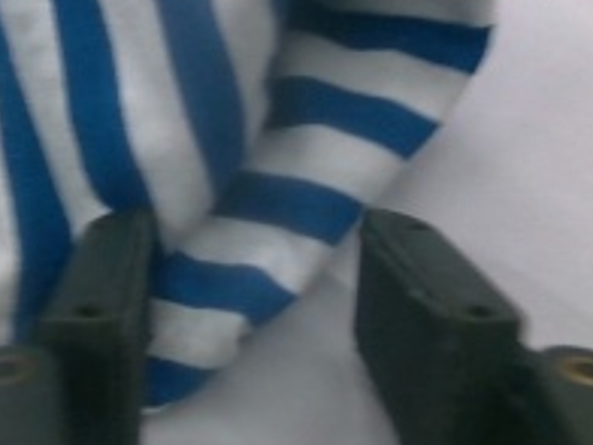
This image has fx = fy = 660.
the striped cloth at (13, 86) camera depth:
84 mm.
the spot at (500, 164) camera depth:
144 mm.
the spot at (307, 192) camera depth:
113 mm.
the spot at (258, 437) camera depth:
122 mm.
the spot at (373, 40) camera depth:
114 mm.
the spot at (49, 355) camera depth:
65 mm.
